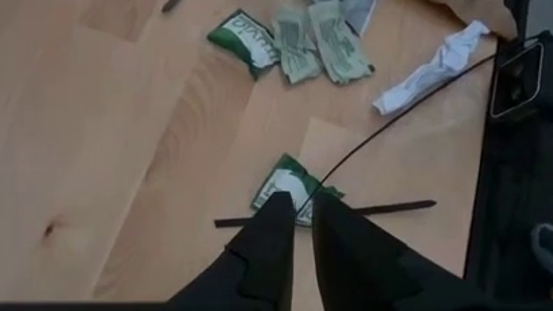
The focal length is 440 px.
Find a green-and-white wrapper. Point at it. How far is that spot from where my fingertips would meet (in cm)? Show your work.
Where the fingertips would meet: at (306, 213), depth ≈ 11.0 cm
Green-and-white wrapper: at (242, 37), depth ≈ 29.5 cm
Ahead = object depth - fingertip depth = 29.5 - 11.0 = 18.5 cm
Right of the fingertips ≈ -2.6 cm
Down from the fingertips ≈ -8.6 cm
Total distance = sqrt(ahead^2 + right^2 + down^2) = sqrt(18.5^2 + (-2.6)^2 + (-8.6)^2) = 20.6 cm
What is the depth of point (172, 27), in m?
0.303
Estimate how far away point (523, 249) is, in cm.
27.0
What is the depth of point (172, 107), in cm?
28.2
